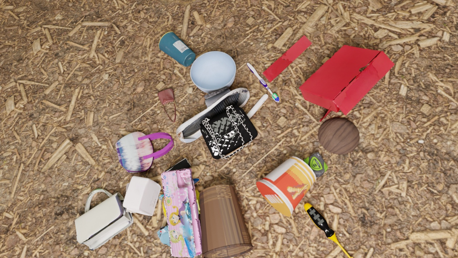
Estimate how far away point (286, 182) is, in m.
0.83
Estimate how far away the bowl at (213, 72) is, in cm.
108.8
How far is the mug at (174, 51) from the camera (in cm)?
115.7
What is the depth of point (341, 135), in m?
0.95
